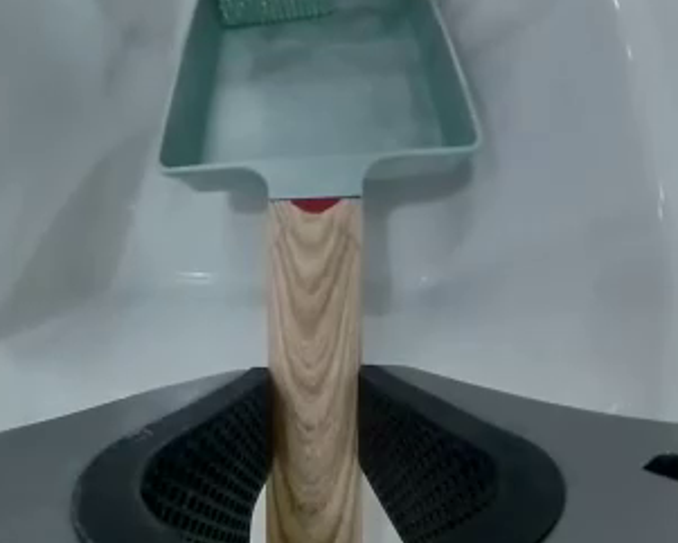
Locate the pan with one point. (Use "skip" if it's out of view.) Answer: <320, 93>
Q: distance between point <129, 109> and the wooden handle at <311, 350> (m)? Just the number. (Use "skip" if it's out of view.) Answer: 0.219
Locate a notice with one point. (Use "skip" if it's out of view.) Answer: skip
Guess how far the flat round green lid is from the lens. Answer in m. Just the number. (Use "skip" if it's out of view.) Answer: skip
